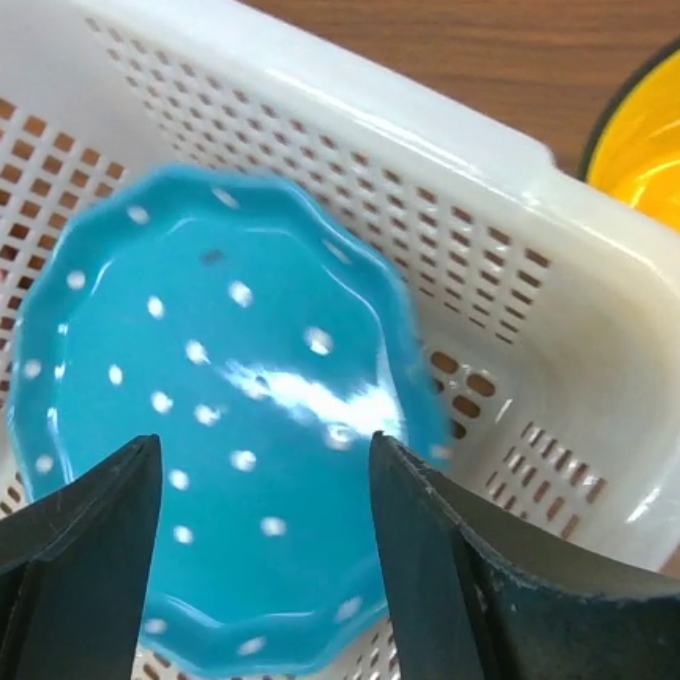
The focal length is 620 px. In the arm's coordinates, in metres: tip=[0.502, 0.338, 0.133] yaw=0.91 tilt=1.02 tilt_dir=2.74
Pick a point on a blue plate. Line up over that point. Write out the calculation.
Blue plate: at (204, 313)
Where the gripper would land: (347, 443)
Gap right in the image ≈ -0.055 m
Gap up in the image ≈ 0.050 m
Image right, in the arm's axes = (cos(yaw), sin(yaw)) = (cos(0.91), sin(0.91)) = (0.614, 0.790)
Image up, in the arm's axes = (-sin(yaw), cos(yaw)) = (-0.790, 0.614)
Move = gap right · image right + gap up · image up = -0.055 · (0.614, 0.790) + 0.050 · (-0.790, 0.614) = (-0.073, -0.013) m
New position = tip + move = (0.502, 0.338) + (-0.073, -0.013) = (0.429, 0.325) m
Distance to move = √((-0.073)² + (-0.013)²) = 0.074 m
Lined up already (within 0.02 m)? 0.074 ≥ 0.02, so no
